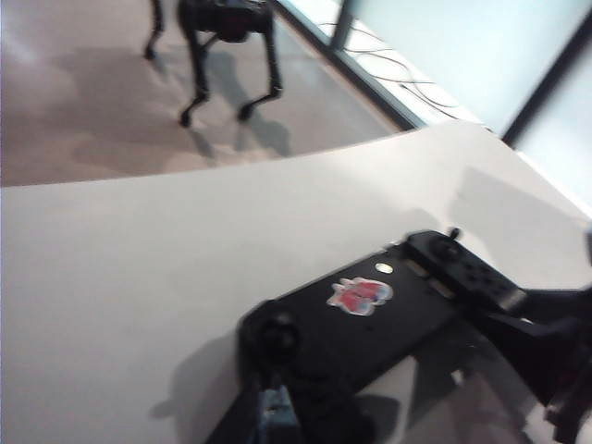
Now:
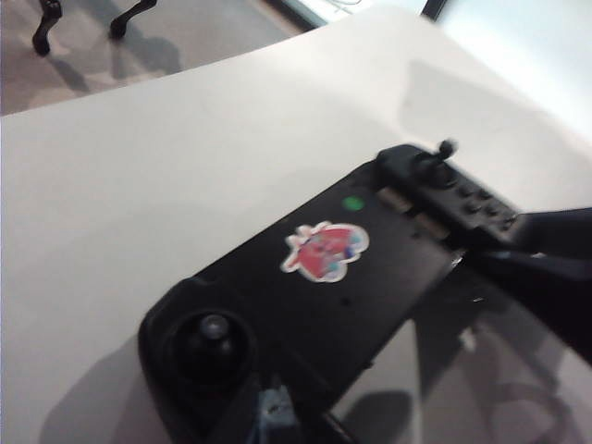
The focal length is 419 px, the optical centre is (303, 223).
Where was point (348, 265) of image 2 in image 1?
[375, 306]
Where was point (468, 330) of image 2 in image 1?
[459, 370]
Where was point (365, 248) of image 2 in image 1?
[389, 297]
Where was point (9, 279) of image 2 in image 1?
[174, 274]
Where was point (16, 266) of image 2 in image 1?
[178, 268]
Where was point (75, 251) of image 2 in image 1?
[209, 266]
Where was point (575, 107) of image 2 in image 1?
out of view
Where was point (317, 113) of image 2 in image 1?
[375, 204]
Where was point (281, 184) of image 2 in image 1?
[340, 248]
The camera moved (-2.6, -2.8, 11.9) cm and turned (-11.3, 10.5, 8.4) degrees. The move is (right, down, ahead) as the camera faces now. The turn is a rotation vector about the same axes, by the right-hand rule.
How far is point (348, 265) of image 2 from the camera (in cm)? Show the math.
Same point in image 1: (375, 306)
Lens distortion: small
Without the rotation = (375, 306) rotated by (11.3, -10.5, -8.4) degrees = (302, 216)
Shift in y = 216 - 265 = -49 px
Pixels from centre = 216 - 223 = -7 px
Depth = (focal length * move down - pixels from centre * move ahead) / shift = (419 * (-2.8) - (-7) * 11.9) / (-49) = (-1173.2 - (-83.3)) / (-49) = -1089.9 / (-49) = 22.2 cm
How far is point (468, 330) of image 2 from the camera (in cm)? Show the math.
Same point in image 1: (459, 370)
Lens distortion: small
Without the rotation = (459, 370) rotated by (11.3, -10.5, -8.4) degrees = (384, 261)
Shift in x = 384 - 468 = -84 px
Pixels from centre = 384 - 303 = 81 px
Depth = (focal length * move right - pixels from centre * move ahead) / shift = (419 * (-2.6) - 81 * 11.9) / (-84) = (-1089.4 - 963.9) / (-84) = -2053.3 / (-84) = 24.4 cm
